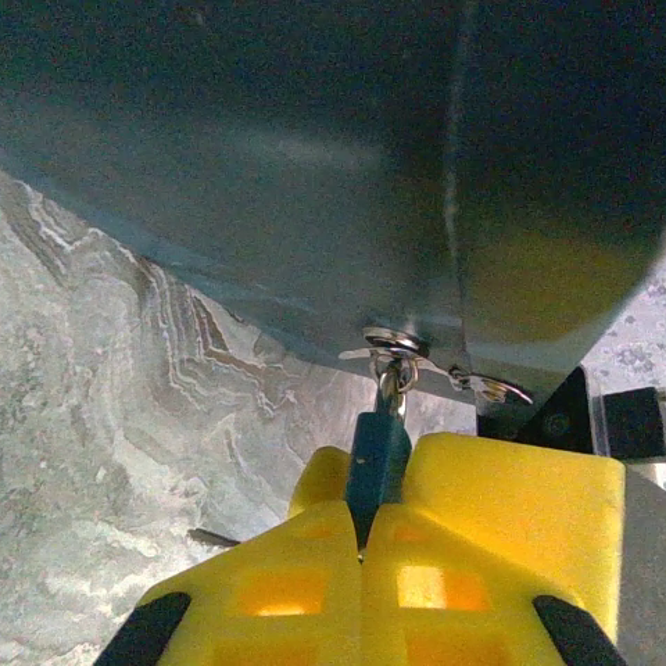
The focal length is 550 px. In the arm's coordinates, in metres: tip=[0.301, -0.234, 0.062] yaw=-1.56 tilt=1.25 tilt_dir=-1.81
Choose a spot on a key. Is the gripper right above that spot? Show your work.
Key: pixel (376, 459)
Where the gripper would land: (122, 462)
Gap right in the image ≈ 0.011 m
Gap up in the image ≈ 0.009 m
Image right, in the arm's axes = (cos(yaw), sin(yaw)) = (cos(-1.56), sin(-1.56)) = (0.011, -1.000)
Image up, in the arm's axes = (-sin(yaw), cos(yaw)) = (1.000, 0.011)
Move = gap right × image right + gap up × image up = 0.011 × (0.011, -1.000) + 0.009 × (1.000, 0.011) = (0.009, -0.011) m
New position = tip + move = (0.301, -0.234) + (0.009, -0.011) = (0.310, -0.245) m
Distance to move = √(0.009² + (-0.011)²) = 0.014 m
Lined up (within 0.02 m)? 0.014 < 0.02, so yes
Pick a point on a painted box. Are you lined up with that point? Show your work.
Painted box: pixel (319, 167)
Where the gripper would land: (122, 462)
Gap right in the image ≈ -0.002 m
Gap up in the image ≈ 0.066 m
Image right, in the arm's axes = (cos(yaw), sin(yaw)) = (cos(-1.56), sin(-1.56)) = (0.011, -1.000)
Image up, in the arm's axes = (-sin(yaw), cos(yaw)) = (1.000, 0.011)
Move = gap right × image right + gap up × image up = -0.002 × (0.011, -1.000) + 0.066 × (1.000, 0.011) = (0.066, 0.003) m
New position = tip + move = (0.301, -0.234) + (0.066, 0.003) = (0.367, -0.231) m
Distance to move = √(0.066² + 0.003²) = 0.066 m
Lined up (within 0.02 m)? 0.066 ≥ 0.02, so no
